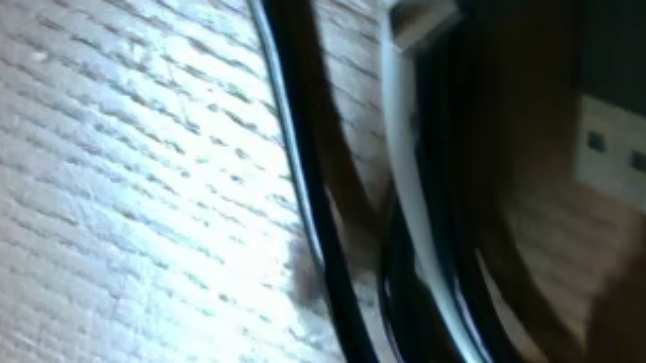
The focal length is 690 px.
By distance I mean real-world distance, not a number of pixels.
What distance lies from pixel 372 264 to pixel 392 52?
0.034 meters

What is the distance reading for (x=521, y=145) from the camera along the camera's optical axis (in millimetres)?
87

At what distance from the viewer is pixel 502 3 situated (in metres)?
0.068

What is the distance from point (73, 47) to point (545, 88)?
0.063 meters

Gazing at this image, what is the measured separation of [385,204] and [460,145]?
0.046ft

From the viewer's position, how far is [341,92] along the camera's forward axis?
90 millimetres

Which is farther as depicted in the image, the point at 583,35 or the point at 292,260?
the point at 292,260

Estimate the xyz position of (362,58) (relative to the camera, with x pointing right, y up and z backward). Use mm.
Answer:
(5, 15, -88)

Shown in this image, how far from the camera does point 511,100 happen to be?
0.278 feet

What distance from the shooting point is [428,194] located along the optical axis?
0.089 m

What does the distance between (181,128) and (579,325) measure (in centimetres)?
6.3

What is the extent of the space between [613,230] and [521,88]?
0.024m

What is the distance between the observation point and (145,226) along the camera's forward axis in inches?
4.26

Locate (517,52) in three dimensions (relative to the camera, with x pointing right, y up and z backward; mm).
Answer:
(23, 15, -82)

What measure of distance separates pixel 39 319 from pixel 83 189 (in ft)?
0.100

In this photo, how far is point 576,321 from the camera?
9.7 cm

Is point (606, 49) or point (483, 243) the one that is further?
point (483, 243)

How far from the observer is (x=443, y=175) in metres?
0.088

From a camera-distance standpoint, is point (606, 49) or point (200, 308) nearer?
point (606, 49)

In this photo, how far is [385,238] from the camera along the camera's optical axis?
0.098 meters

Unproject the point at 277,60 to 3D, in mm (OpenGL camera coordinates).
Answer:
(-5, 15, -89)
